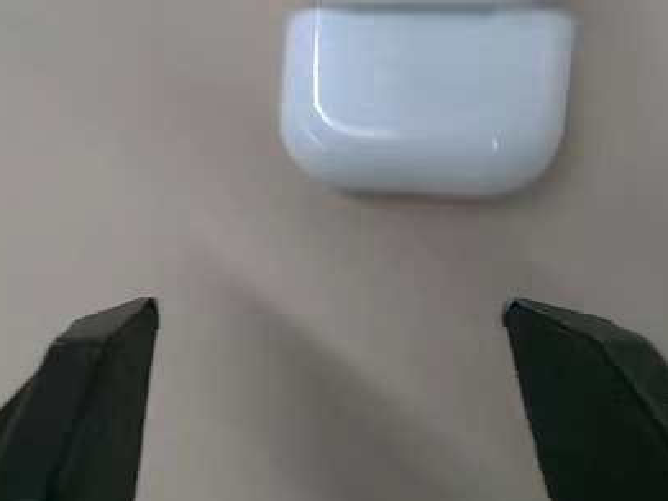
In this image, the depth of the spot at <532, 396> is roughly 97mm.
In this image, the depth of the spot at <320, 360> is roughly 132mm.
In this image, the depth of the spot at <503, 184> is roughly 119mm.
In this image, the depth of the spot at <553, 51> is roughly 113mm.
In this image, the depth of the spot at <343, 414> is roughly 130mm.
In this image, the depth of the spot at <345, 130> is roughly 115mm.
